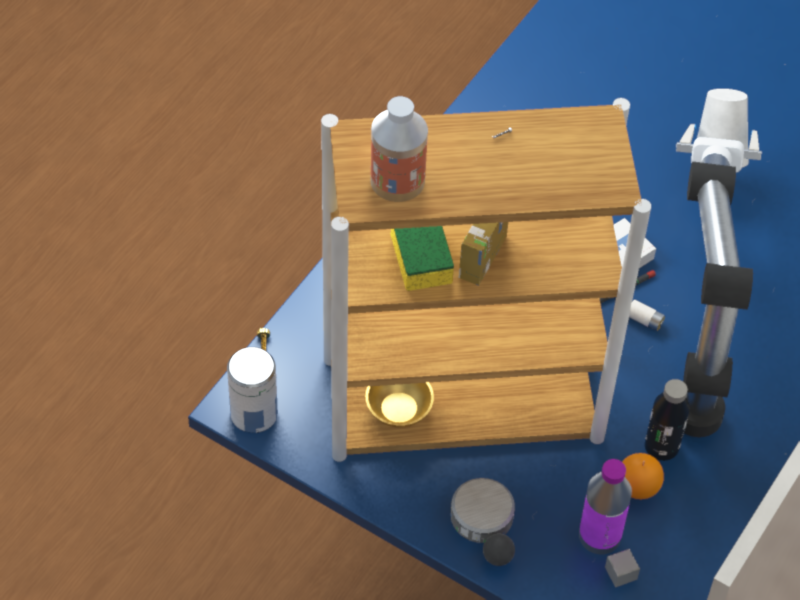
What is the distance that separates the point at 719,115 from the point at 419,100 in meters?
1.146

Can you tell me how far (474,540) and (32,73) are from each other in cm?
176.2

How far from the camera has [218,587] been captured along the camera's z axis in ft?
11.274

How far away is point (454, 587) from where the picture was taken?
3.448m

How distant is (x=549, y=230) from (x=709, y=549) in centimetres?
50.0

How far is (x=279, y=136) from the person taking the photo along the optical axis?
13.168 feet

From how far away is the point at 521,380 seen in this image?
2.890 m

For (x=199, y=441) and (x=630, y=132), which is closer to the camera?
(x=630, y=132)

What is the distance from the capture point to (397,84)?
4.101 metres

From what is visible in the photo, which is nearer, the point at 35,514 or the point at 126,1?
the point at 35,514

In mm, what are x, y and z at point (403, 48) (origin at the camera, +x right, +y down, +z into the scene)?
(7, -511, 4158)

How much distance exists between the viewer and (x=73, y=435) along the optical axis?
360.3cm

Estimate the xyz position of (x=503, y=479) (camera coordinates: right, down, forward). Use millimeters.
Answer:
(142, 247, 2814)

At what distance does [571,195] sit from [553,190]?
0.073 ft

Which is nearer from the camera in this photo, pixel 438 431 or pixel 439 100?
pixel 438 431

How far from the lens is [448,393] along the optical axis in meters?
2.874

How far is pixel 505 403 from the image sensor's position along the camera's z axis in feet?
9.407
